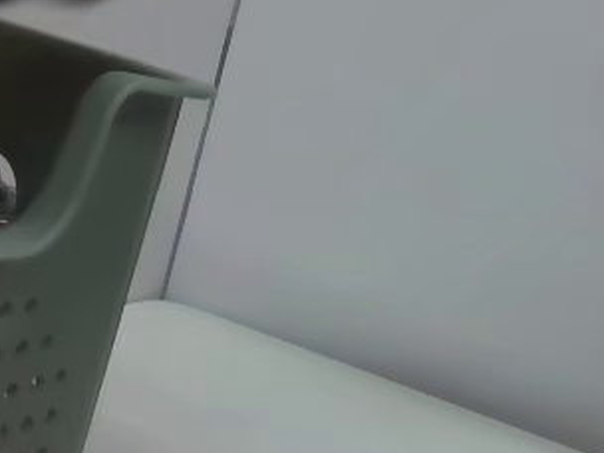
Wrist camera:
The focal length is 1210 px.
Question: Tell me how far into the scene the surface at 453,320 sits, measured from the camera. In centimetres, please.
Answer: 82.8 centimetres

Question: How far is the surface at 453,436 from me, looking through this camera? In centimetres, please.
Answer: 73.9 centimetres

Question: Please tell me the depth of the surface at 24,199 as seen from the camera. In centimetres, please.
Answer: 35.3 centimetres

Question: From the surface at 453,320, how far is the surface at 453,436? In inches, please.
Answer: 4.3 inches

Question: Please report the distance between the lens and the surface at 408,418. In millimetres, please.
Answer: 746 millimetres

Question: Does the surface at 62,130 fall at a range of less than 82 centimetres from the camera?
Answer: yep

